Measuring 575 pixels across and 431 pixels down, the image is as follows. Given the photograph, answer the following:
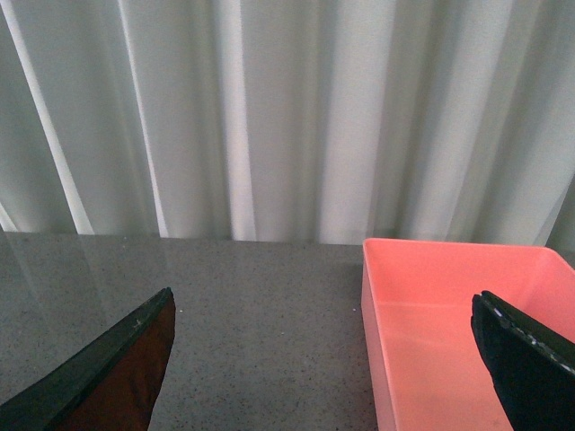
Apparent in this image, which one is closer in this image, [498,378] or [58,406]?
[58,406]

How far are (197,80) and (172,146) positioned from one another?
11.5 centimetres

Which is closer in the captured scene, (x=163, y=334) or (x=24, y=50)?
(x=163, y=334)

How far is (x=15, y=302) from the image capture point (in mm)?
523

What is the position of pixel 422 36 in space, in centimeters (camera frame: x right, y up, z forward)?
(19.3, 26.3, 50.8)

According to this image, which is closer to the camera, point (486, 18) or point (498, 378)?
point (498, 378)

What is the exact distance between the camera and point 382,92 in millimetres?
524

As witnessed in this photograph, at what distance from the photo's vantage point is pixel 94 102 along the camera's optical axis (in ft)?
1.903

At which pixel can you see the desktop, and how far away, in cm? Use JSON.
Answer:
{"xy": [252, 315], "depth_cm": 50.3}

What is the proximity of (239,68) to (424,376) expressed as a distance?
47.0cm

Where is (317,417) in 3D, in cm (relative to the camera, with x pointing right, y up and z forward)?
(3.1, -20.8, 37.5)

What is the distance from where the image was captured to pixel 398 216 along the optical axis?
67.8 centimetres

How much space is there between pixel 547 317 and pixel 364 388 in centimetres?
25.8

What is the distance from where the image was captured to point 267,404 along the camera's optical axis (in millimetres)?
387

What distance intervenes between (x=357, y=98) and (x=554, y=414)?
20.23 inches

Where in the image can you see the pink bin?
(449,323)

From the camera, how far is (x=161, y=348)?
0.090m

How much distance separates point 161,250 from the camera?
642 mm

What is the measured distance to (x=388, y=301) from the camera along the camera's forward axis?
525 mm
